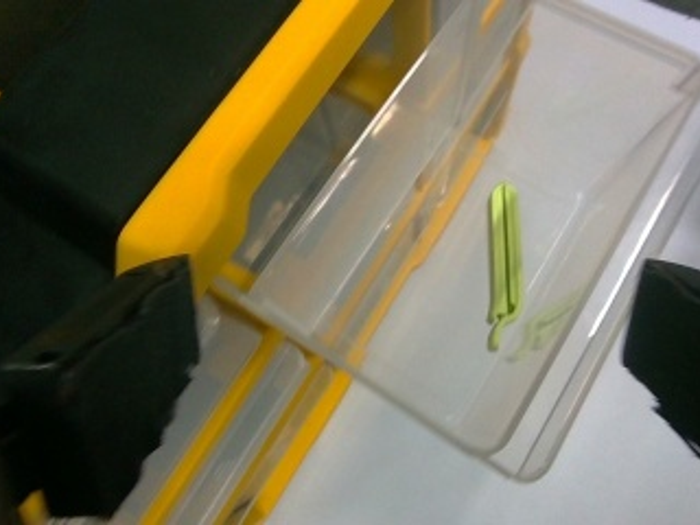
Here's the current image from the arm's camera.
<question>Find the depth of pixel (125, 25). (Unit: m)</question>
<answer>0.121m.</answer>
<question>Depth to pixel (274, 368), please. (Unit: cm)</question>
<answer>20.5cm.</answer>
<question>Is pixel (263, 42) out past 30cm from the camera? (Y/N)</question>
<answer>N.</answer>
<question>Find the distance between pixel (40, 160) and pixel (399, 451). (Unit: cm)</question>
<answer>33.5cm.</answer>
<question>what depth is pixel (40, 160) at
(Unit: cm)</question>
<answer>11.2cm.</answer>
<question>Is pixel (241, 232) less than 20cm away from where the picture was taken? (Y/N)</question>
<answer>Y.</answer>
